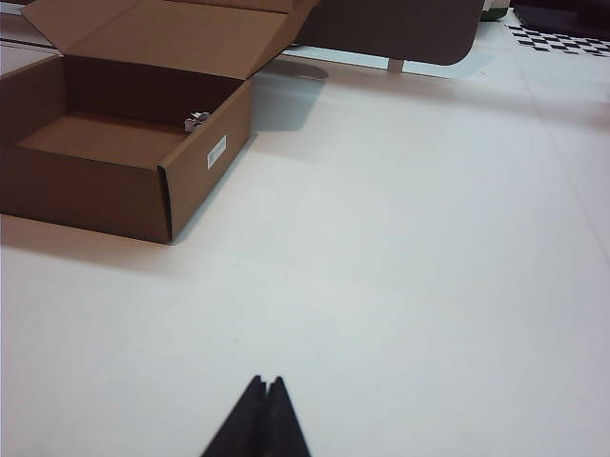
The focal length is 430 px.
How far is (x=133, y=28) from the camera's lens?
0.496 meters

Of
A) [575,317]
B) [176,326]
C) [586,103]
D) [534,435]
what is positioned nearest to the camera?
[534,435]

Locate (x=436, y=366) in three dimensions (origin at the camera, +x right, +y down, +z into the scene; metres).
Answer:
(0.072, 0.079, 0.248)

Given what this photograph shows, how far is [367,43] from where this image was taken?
647 mm

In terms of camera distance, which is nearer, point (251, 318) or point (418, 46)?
point (251, 318)

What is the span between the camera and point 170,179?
285 mm

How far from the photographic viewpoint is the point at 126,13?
20.71 inches

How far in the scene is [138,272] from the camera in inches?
11.34

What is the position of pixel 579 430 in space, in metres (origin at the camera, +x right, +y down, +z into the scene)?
(0.138, 0.105, 0.223)

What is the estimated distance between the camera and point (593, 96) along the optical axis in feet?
2.146

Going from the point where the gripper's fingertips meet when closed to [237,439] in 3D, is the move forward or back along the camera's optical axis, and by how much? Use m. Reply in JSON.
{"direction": "back", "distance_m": 0.018}

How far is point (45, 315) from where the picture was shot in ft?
0.835

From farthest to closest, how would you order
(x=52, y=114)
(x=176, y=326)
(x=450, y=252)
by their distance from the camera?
(x=52, y=114), (x=450, y=252), (x=176, y=326)

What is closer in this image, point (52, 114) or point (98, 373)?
point (98, 373)

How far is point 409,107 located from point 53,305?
0.459 meters

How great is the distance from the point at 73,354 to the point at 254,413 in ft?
0.636

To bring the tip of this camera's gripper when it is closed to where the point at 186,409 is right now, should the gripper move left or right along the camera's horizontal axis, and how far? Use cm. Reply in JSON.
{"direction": "left", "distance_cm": 5.3}

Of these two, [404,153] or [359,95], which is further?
[359,95]

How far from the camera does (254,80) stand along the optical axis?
23.44 inches

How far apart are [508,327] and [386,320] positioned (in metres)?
0.077

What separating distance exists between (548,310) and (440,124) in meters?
0.298

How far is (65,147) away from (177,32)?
7.30 inches

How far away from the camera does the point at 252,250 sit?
1.033 ft

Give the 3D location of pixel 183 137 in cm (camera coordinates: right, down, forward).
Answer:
(-13.0, -9.2, 44.4)

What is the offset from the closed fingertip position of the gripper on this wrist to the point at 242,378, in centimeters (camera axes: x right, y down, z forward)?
(-2.7, 4.4, 13.6)

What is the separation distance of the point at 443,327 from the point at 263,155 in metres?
0.245

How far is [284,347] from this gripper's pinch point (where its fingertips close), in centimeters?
15.8
